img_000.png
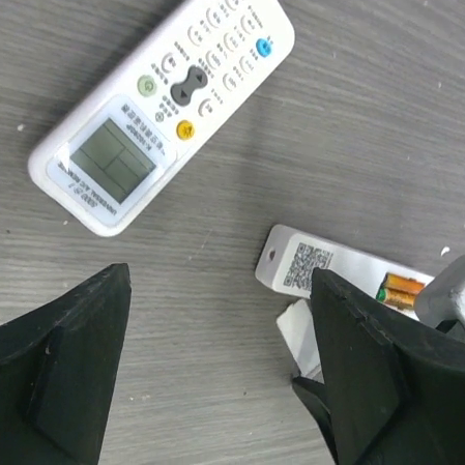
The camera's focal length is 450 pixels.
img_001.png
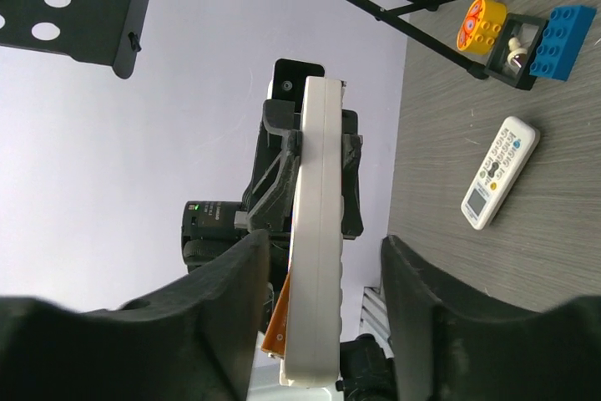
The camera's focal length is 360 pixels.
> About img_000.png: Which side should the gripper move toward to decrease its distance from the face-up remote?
left
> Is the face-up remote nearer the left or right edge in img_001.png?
right
